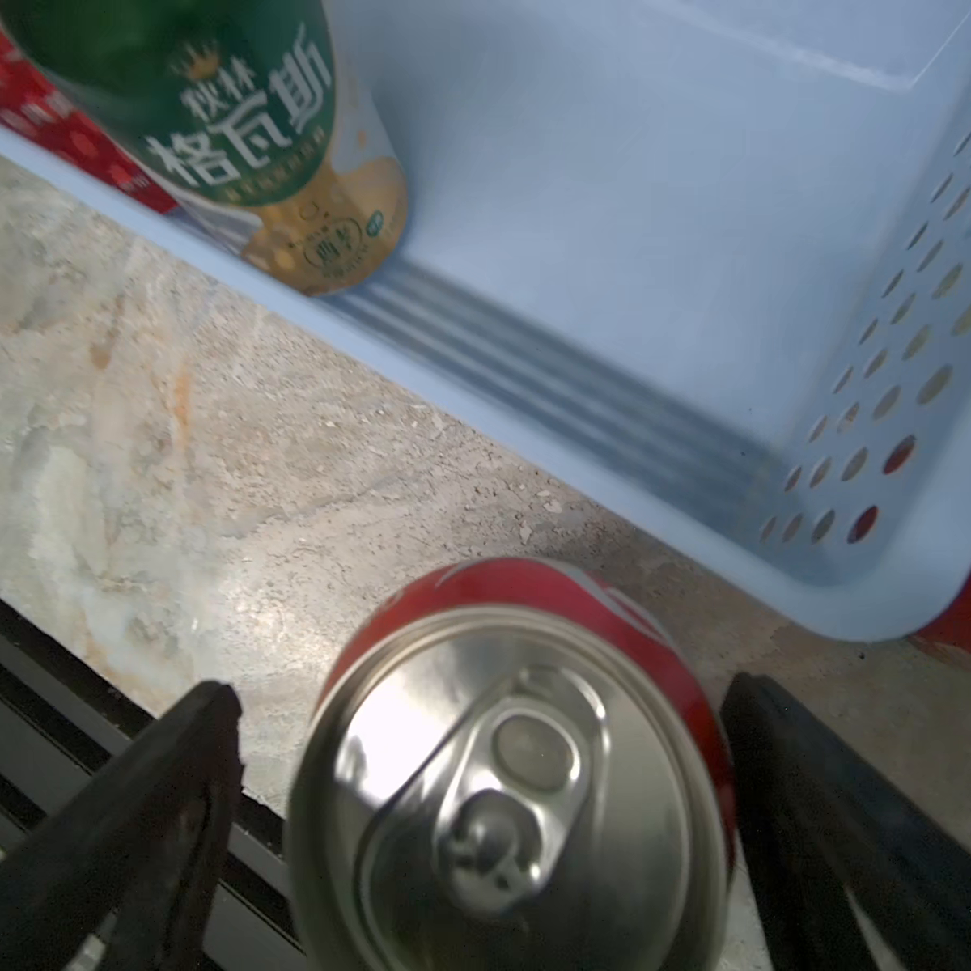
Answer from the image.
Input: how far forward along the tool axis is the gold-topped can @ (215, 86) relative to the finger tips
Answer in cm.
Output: Around 7.2 centimeters forward.
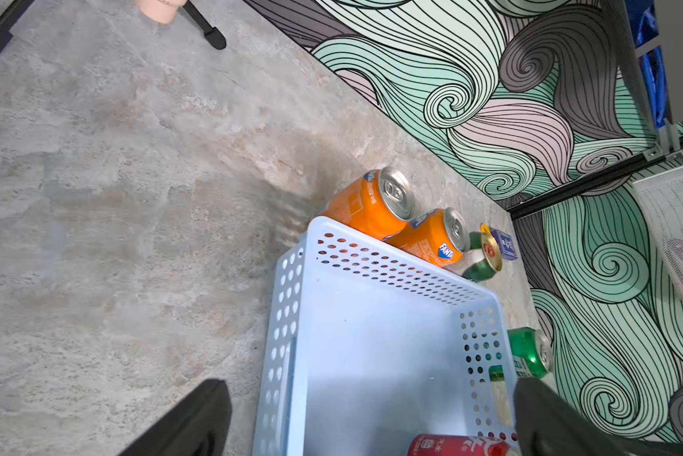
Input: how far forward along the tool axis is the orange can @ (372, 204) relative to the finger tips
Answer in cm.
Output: Around 19.2 centimeters forward.
